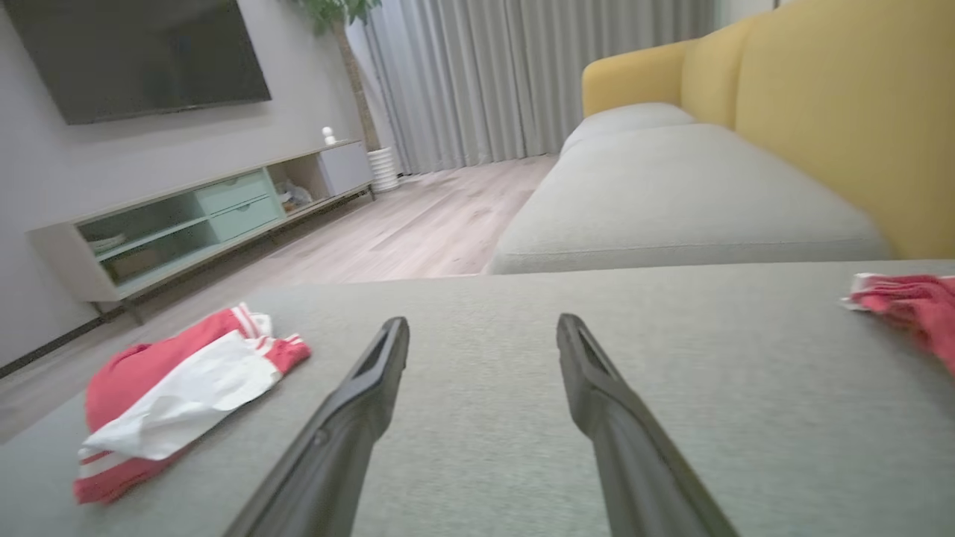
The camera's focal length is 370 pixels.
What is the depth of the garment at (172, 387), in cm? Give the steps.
Actual size ≈ 19.2 cm
Edge pixels: (79, 459), (266, 315)
Apparent size = √((266 − 79)² + (459 − 315)²) = 236 px
Depth = focal length × actual size / apparent size = 370 × 19.2 / 236 = 30.1 cm
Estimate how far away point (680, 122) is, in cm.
142.5
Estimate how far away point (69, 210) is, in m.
1.569
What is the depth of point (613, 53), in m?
2.937
